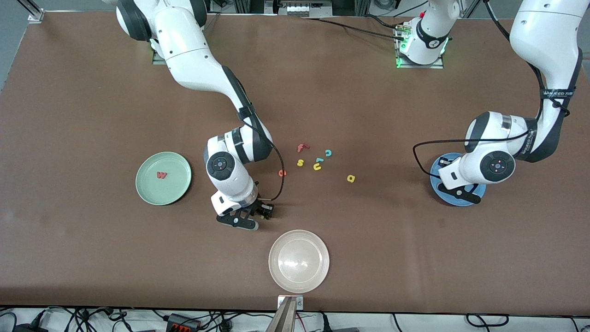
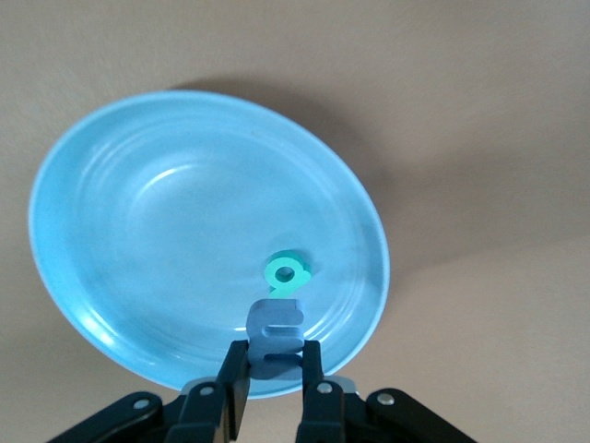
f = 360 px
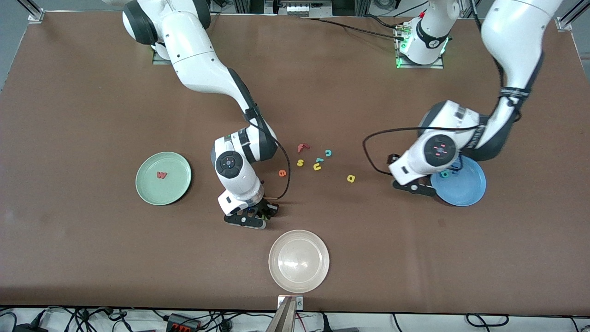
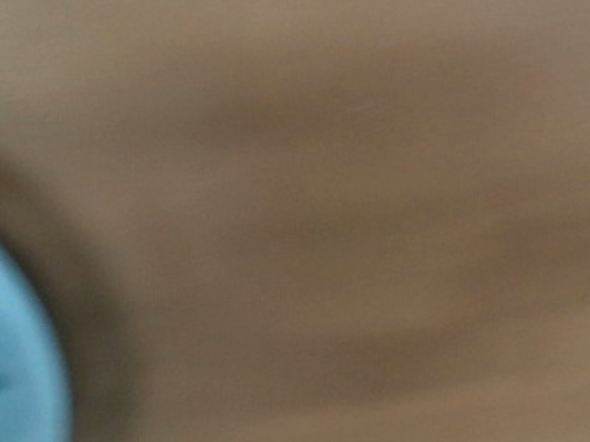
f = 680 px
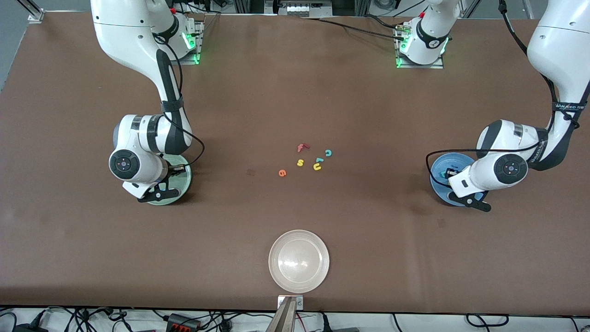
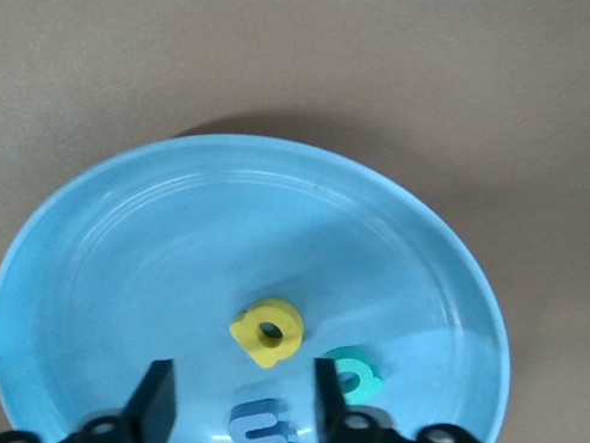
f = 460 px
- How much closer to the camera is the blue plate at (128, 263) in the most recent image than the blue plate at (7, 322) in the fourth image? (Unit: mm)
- 94 mm
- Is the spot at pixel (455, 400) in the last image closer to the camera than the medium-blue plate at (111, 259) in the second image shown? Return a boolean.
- true
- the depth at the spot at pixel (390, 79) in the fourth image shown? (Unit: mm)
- 215 mm
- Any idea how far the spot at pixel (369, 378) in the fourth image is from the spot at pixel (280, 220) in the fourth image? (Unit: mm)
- 70 mm
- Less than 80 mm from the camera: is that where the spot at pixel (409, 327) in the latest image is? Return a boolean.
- false
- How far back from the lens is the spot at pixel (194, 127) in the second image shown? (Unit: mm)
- 176 mm
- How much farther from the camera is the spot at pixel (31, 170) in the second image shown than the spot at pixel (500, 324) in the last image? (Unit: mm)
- 42 mm
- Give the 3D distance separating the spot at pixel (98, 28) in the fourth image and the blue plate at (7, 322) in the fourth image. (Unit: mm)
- 119 mm
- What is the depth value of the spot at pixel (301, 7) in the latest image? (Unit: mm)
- 148 mm
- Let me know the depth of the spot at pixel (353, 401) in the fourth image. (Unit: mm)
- 260 mm
